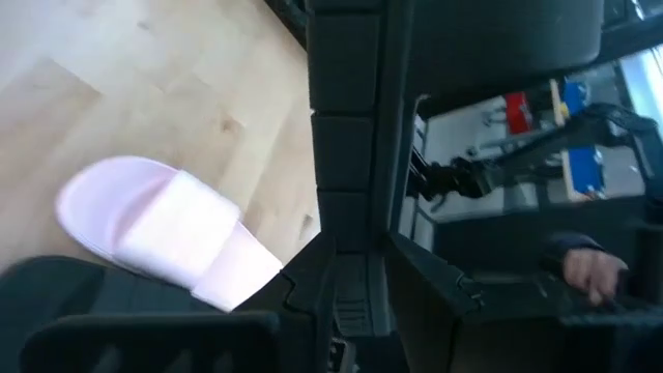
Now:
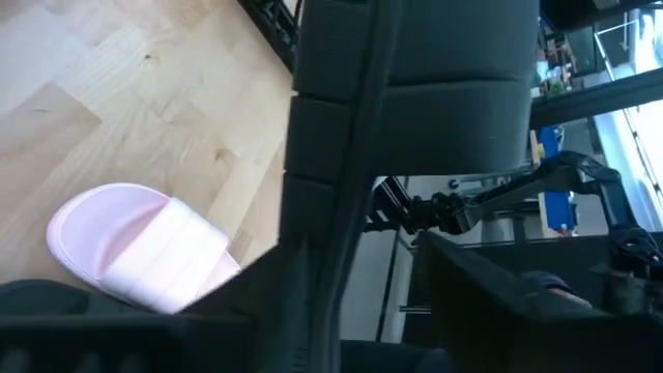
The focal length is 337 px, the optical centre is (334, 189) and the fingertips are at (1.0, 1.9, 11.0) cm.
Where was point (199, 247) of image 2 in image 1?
[210, 218]
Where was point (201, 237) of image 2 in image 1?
[212, 209]
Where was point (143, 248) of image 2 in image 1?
[154, 221]
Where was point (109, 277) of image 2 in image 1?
[122, 251]
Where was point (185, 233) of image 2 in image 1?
[196, 205]
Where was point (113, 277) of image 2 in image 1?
[127, 251]
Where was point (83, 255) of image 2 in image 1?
[95, 230]
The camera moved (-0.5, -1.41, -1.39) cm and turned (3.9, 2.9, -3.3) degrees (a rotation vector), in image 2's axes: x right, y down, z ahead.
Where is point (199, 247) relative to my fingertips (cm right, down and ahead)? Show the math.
In image 1: (210, 218)
Lens distortion: small
Without the rotation = (210, 218) rotated by (-3.9, -2.9, 3.3) degrees = (187, 234)
Disparity in y = 234 − 247 = -13 px
Pixels from centre = 234 − 189 = 45 px
Depth = (focal length × move down − pixels from centre × move ahead) / disparity = (337 × (-1.41) − 45 × (-1.39)) / (-13) = (-475.17 − (-62.55)) / (-13) = -412.62 / (-13) = 31.7 cm
Right of the camera = (x − centre x) × depth / focal length = (199 − 334) × 31.7 / 337 = -12.7 cm
Down from the camera = (y − centre y) × depth / focal length = (247 − 189) × 31.7 / 337 = 5.5 cm
From the fingertips = (right, down, depth) − fingertips = (-12.7, 5.5, 31.7) − (1.0, 1.9, 11.0) = (-13.7, 3.6, 20.7) cm
Would closing now pinch that exact spot? no
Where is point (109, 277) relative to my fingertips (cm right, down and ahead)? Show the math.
In image 1: (122, 251)
Lens distortion: small
Without the rotation = (122, 251) rotated by (-3.9, -2.9, 3.3) degrees = (90, 264)
Disparity in x = 90 − 109 = -19 px
Pixels from centre = 90 − 334 = -244 px
Depth = (focal length × move right − pixels from centre × move ahead) / disparity = (337 × (-0.5) − (-244) × (-1.39)) / (-19) = (-168.5 − 339.16) / (-19) = -507.66 / (-19) = 26.7 cm
Right of the camera ≈ -18.1 cm
Down from the camera ≈ 7.0 cm
From the fingertips = (right, down, depth) − fingertips = (-18.1, 7.0, 26.7) − (1.0, 1.9, 11.0) = (-19.1, 5.1, 15.7) cm
Would closing now pinch that exact spot? no
